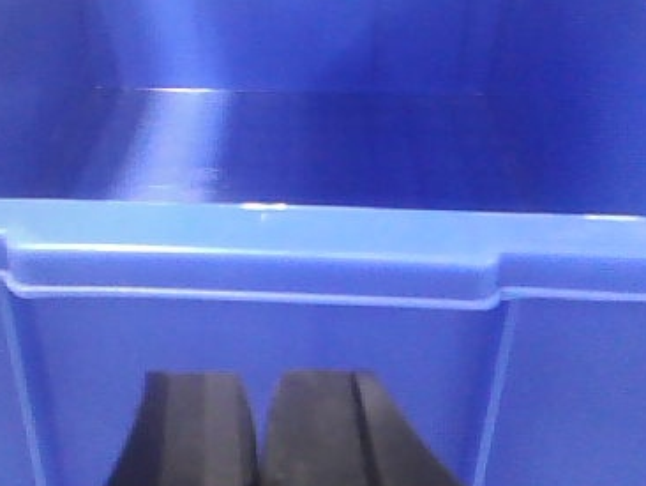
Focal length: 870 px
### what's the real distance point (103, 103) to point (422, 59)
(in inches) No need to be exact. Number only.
10

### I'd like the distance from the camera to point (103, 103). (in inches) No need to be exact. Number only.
26

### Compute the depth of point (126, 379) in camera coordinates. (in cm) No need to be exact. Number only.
26

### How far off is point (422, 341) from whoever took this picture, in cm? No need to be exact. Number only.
25

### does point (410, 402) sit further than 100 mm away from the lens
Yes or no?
yes

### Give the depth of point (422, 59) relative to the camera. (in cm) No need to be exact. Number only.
68

